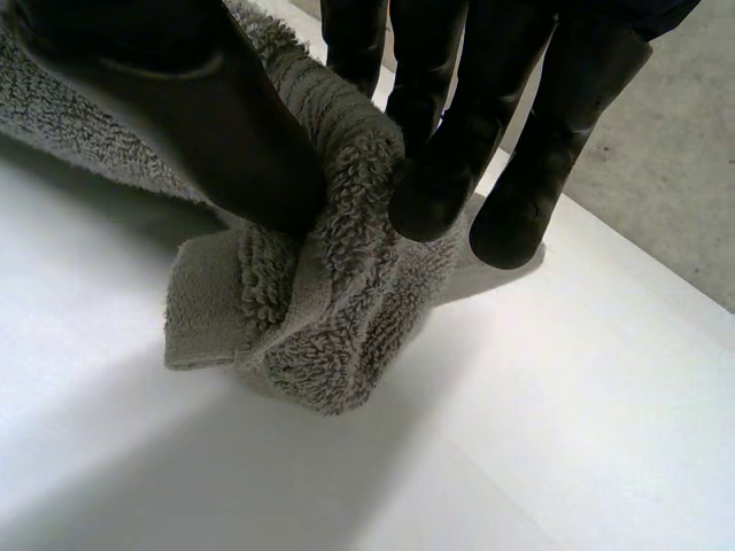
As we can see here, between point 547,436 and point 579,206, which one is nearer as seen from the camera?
point 547,436

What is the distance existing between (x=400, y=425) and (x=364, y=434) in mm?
17

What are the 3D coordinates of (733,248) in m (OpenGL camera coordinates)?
(0.453, 0.028, -0.549)

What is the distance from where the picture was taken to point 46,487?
0.373 ft

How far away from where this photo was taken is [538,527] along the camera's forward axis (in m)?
0.167

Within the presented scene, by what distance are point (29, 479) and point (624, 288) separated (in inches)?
18.04

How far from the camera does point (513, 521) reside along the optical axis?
16.5 centimetres

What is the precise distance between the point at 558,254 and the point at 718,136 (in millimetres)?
297

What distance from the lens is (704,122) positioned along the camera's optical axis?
0.533m

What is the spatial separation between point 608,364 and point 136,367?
0.259 meters

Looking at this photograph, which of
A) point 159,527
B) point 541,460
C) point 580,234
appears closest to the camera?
point 159,527

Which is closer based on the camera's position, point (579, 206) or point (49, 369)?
point (49, 369)

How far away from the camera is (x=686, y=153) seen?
21.66 inches

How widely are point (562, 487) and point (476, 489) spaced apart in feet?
0.147

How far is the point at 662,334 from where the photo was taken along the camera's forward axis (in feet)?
1.216

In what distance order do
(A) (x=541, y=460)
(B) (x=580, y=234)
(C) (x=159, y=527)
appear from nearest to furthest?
(C) (x=159, y=527)
(A) (x=541, y=460)
(B) (x=580, y=234)

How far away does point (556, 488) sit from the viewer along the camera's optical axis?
18.4 cm

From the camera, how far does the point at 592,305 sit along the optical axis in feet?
1.132

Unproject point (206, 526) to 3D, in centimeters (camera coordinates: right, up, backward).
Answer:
(-4.3, -7.0, -12.3)

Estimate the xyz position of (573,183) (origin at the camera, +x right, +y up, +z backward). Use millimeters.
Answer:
(293, 124, -628)

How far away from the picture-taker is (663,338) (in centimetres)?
36.4

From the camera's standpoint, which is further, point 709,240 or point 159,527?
point 709,240
